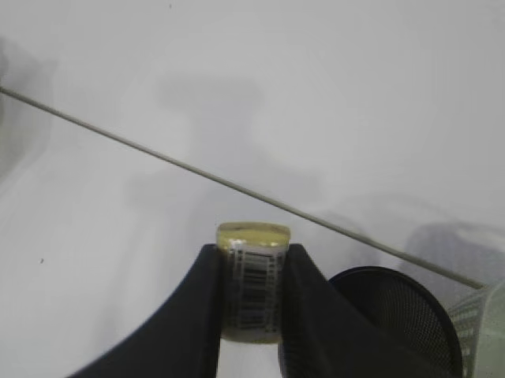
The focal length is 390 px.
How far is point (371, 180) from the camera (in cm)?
33.8
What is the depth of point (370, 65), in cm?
39.4
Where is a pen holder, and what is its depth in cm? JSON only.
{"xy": [398, 316], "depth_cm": 22.0}
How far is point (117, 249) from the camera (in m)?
0.301
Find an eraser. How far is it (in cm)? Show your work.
Pixel: (252, 282)
Opposite edges: (253, 222), (253, 342)
Apparent size = 342 − 222 = 120 px
True size ≈ 3.3 cm
Distance from the camera = focal length × true size / apparent size = 390 × 3.3 / 120 = 10.7 cm
